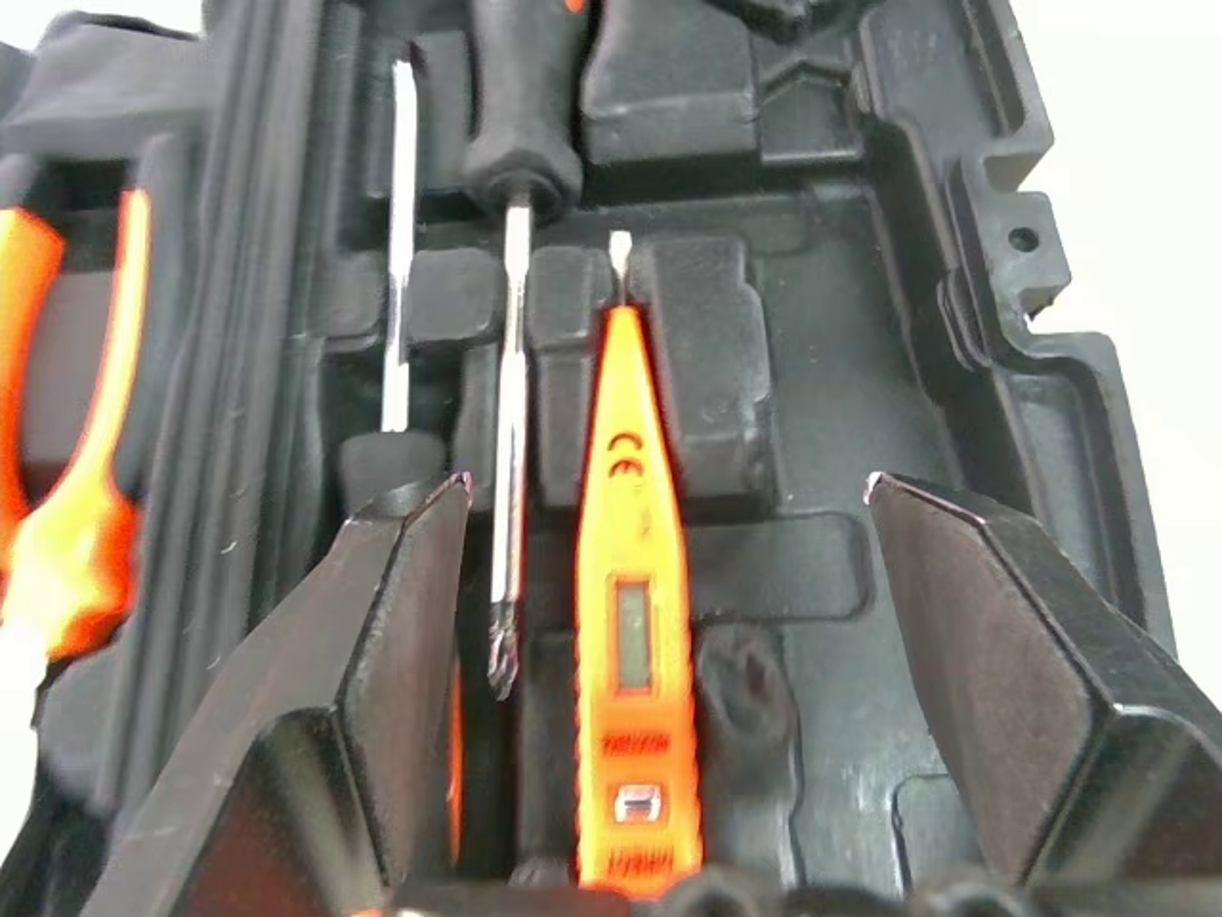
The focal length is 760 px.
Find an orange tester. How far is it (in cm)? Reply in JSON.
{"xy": [634, 652], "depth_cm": 10.7}
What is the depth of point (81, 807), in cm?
11.0
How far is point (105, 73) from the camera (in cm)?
15.7
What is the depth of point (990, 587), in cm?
9.7
